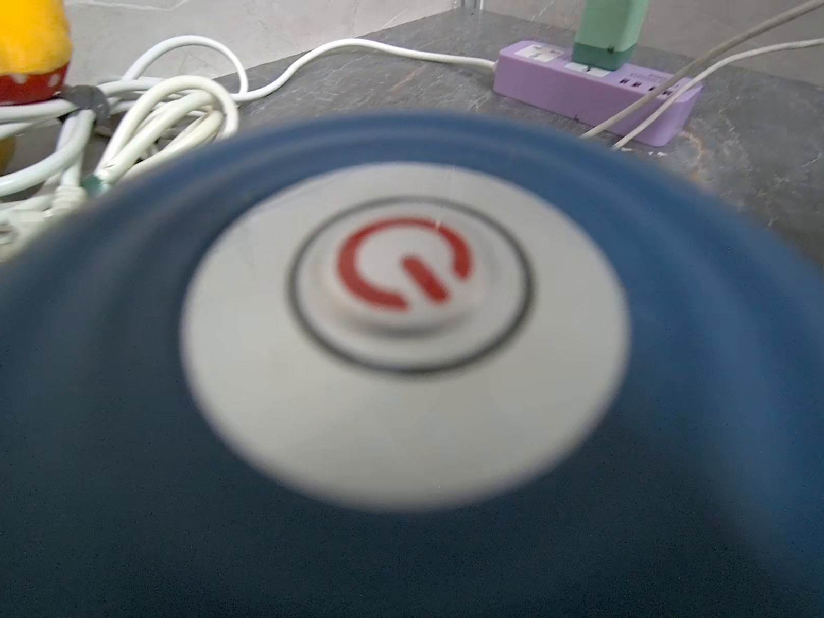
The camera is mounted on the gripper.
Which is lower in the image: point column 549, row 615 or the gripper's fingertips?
point column 549, row 615
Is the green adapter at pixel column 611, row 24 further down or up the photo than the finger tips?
up
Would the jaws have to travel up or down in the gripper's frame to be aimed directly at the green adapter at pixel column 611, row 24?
up
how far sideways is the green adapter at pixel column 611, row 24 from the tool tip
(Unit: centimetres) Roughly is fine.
right: 16 cm
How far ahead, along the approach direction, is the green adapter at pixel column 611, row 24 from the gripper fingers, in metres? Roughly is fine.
about 0.26 m
